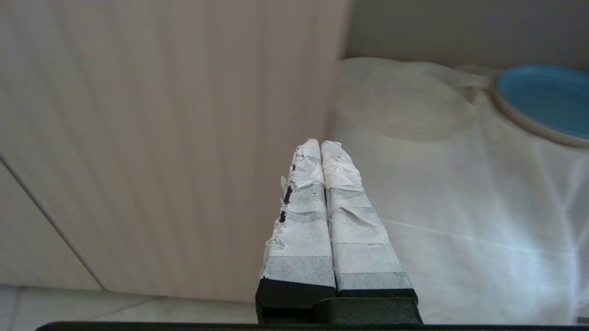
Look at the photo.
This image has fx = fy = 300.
| distance camera to the point at column 557, row 127 (metres) | 0.448 |
| the point at column 557, row 127 to the point at column 521, row 40 straight line (metres) | 0.320 |
| the point at column 224, row 168 vs the point at column 521, row 40 closest | point at column 224, row 168 |
| the point at column 514, row 179 distance from viewpoint (metres) | 0.440 |
